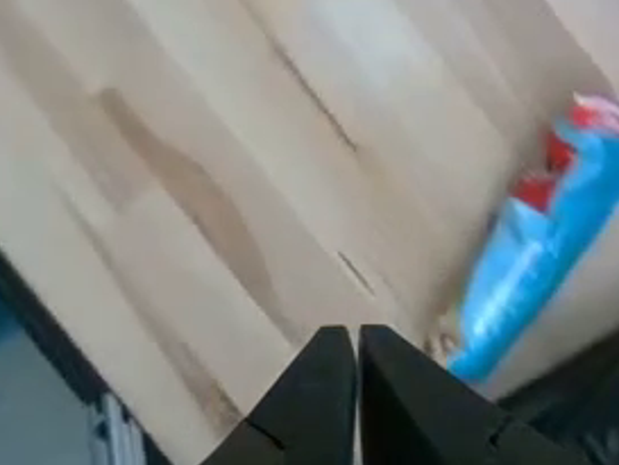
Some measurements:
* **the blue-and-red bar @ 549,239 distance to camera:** 28.1 cm.
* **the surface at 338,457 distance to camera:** 6.7 cm.
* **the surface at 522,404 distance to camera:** 30.7 cm.
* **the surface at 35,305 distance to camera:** 37.8 cm.
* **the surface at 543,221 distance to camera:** 28.0 cm.
